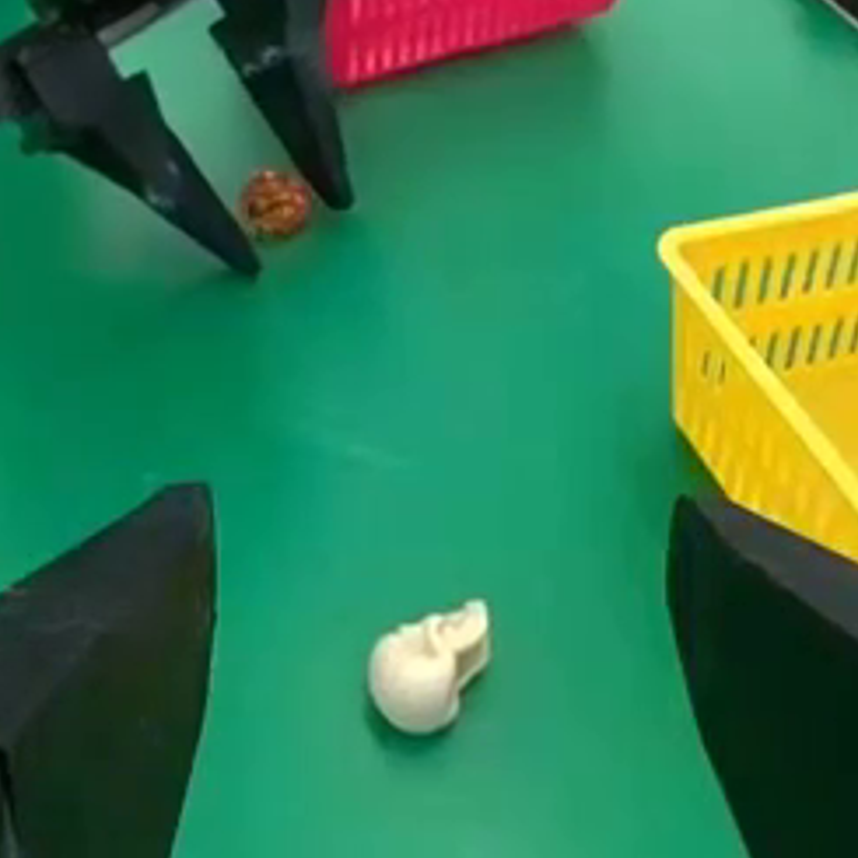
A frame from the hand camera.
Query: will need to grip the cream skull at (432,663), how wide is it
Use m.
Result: 0.028 meters
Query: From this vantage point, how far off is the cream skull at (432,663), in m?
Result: 0.243 meters
